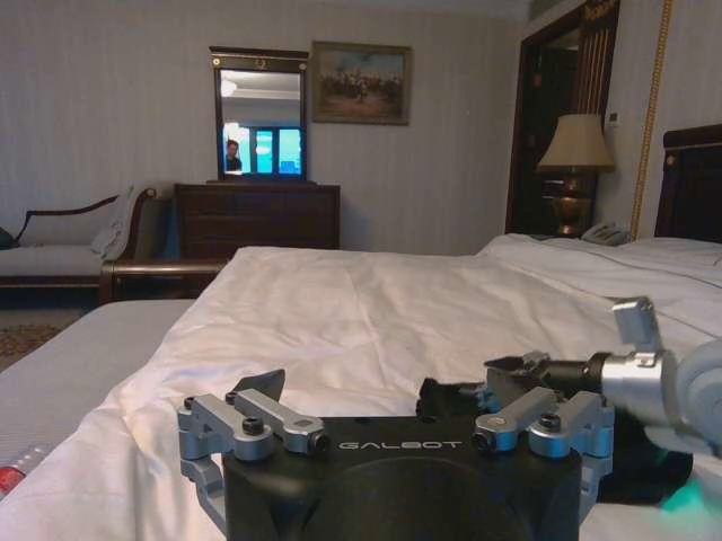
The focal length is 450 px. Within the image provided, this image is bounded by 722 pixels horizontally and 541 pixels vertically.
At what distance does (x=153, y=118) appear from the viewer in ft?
11.150

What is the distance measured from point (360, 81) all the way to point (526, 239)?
7.685ft

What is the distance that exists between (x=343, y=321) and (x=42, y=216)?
344.2 centimetres

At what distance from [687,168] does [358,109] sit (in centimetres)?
235.4

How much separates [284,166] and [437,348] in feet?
10.120

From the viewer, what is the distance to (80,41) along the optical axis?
3.214 m

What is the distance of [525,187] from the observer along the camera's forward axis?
12.440ft

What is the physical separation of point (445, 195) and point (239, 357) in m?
3.413

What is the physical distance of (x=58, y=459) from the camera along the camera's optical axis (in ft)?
1.444

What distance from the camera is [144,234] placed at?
298.0 cm

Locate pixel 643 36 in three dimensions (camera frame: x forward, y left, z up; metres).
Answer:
(2.430, -1.536, 1.314)

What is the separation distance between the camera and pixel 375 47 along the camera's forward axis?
11.676 feet

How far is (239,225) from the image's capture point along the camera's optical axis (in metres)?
3.186

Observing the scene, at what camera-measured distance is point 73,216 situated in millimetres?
3369

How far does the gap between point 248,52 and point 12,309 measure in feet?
8.082

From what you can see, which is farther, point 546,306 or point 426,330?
point 546,306

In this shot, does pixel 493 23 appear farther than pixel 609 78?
Yes

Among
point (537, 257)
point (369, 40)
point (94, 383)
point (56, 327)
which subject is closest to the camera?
point (94, 383)

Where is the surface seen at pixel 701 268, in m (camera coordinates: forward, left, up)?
(1.152, -0.878, 0.018)

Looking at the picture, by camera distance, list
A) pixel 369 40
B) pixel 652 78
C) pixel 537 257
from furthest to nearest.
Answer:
pixel 369 40 → pixel 652 78 → pixel 537 257

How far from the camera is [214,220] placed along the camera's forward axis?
10.341 ft

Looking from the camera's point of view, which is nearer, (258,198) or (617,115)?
(617,115)

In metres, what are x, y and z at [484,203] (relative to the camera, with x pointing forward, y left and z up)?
(3.981, -1.080, 0.647)
